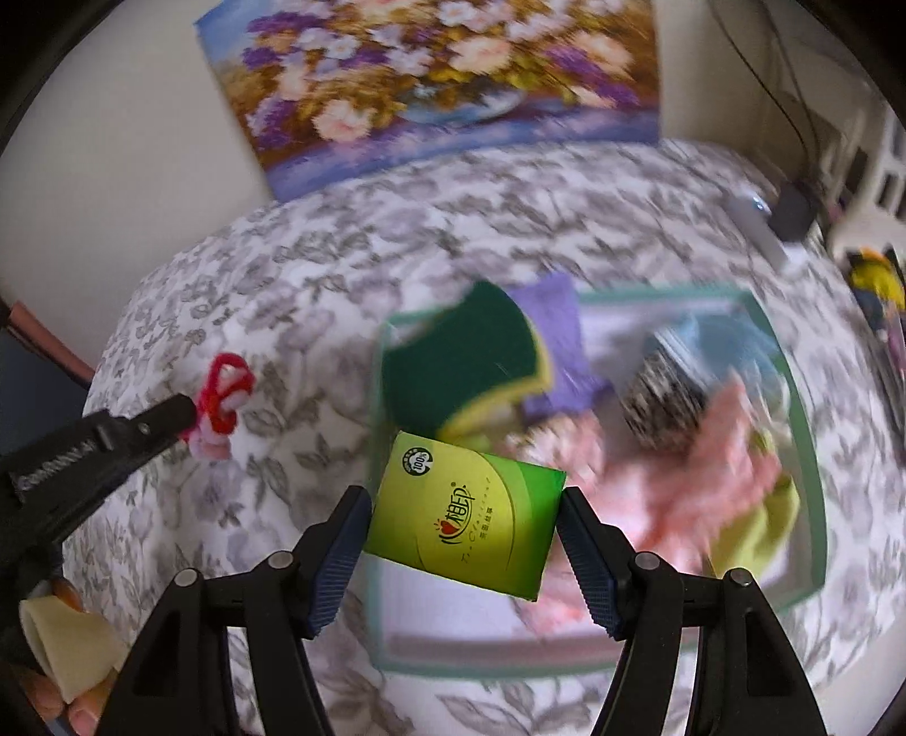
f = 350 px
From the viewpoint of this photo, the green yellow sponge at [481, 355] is 0.187 m away.
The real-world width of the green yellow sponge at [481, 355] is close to 0.067 m.
